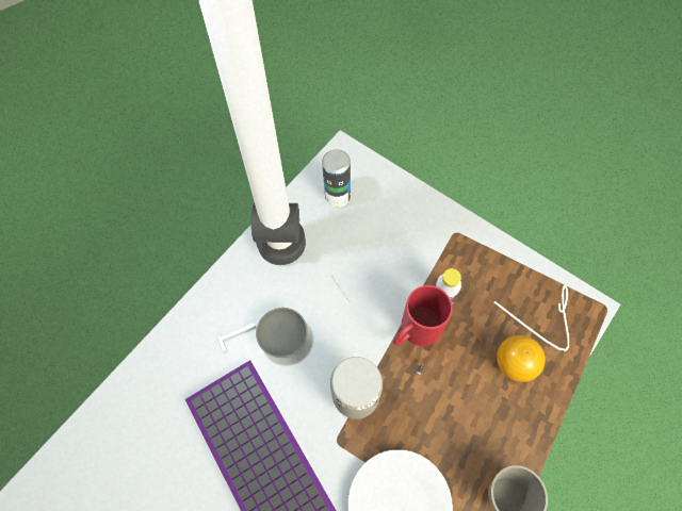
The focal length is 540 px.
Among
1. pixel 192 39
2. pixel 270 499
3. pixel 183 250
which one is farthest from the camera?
pixel 192 39

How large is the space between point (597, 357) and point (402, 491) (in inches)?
41.70

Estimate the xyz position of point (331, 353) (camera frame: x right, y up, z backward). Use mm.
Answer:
(-16, -179, -986)

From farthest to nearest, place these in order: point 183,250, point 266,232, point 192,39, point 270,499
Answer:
point 192,39 → point 183,250 → point 266,232 → point 270,499

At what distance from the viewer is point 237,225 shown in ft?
6.219

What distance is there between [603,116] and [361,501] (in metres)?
1.786

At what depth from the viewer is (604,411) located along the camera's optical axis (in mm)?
1615

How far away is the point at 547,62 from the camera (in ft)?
7.133

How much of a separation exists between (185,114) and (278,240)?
132.7 centimetres

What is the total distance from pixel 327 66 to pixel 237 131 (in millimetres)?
1551

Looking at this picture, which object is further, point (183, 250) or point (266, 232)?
point (183, 250)

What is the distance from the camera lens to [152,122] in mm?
2085

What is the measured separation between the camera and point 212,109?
6.914 feet

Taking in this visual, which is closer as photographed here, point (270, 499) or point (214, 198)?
point (270, 499)

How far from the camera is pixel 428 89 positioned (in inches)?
83.74

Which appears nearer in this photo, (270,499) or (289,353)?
(270,499)

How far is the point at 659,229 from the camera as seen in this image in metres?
1.859

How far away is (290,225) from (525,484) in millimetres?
577

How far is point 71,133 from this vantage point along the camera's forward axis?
207.1 cm

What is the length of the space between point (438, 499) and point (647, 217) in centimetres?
145.1

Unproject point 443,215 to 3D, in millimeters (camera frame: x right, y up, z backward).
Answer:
(208, 81, -1099)

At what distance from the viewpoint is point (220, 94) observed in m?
2.137

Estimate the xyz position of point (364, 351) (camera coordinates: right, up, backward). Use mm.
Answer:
(44, -175, -987)
